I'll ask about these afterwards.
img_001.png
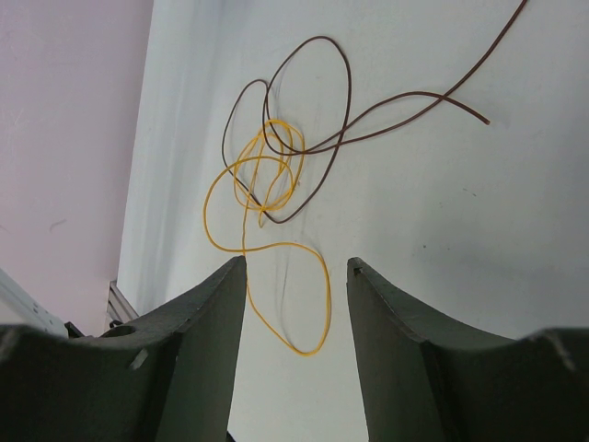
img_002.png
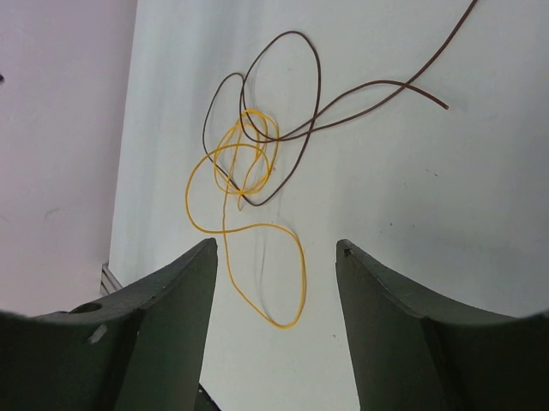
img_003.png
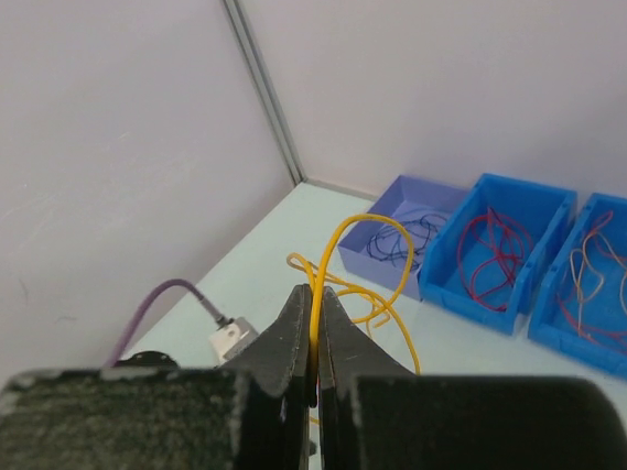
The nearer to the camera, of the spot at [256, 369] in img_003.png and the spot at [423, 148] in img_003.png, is the spot at [256, 369] in img_003.png.
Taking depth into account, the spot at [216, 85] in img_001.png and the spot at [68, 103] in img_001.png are 0.44 meters apart.
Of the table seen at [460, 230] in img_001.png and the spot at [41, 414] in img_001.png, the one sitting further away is the table seen at [460, 230] in img_001.png.
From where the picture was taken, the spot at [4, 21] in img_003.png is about 0.60 meters away.
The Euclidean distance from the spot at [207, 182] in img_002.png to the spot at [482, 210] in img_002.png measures 0.30 meters.
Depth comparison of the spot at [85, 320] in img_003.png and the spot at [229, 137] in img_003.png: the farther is the spot at [229, 137] in img_003.png.
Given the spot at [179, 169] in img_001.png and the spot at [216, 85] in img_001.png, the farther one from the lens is the spot at [179, 169] in img_001.png.
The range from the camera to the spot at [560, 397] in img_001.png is 0.03 meters.
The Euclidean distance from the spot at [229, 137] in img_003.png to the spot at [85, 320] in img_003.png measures 0.47 meters.
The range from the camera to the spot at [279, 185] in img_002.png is 0.29 meters.
